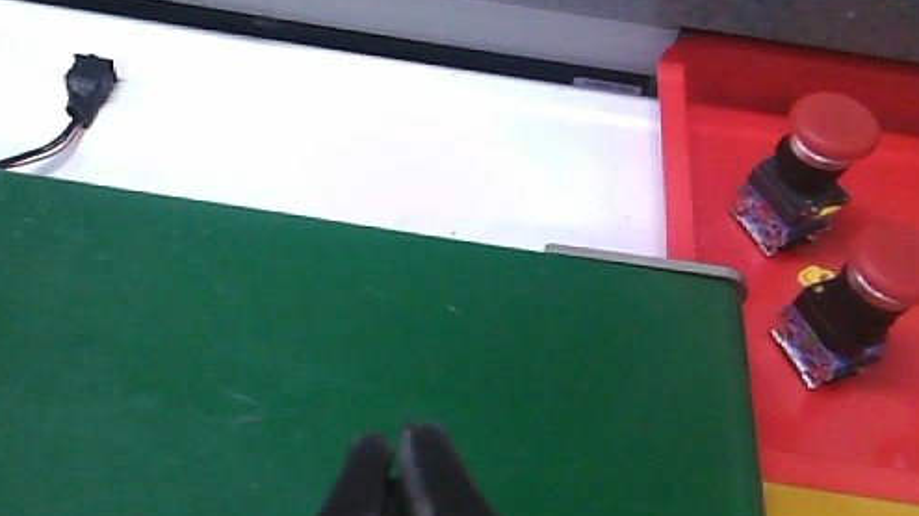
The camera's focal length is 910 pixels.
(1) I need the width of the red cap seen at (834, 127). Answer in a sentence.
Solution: From the image, the width of the red cap seen at (834, 127) is estimated at 1.4 in.
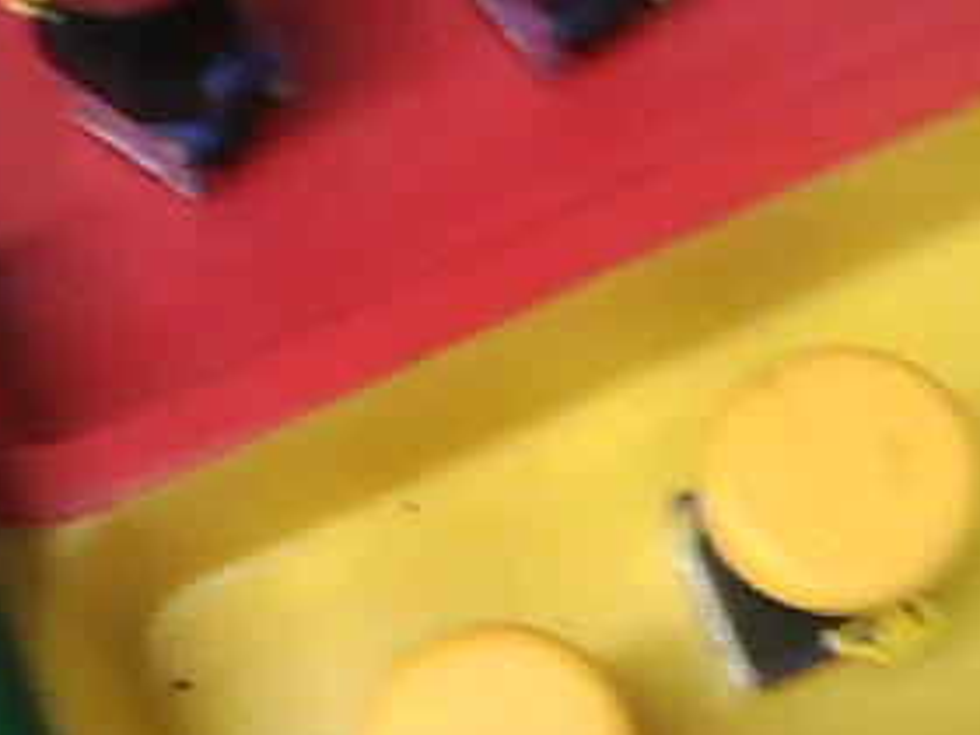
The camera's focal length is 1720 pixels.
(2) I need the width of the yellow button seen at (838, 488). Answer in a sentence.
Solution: From the image, the width of the yellow button seen at (838, 488) is estimated at 1.4 in.
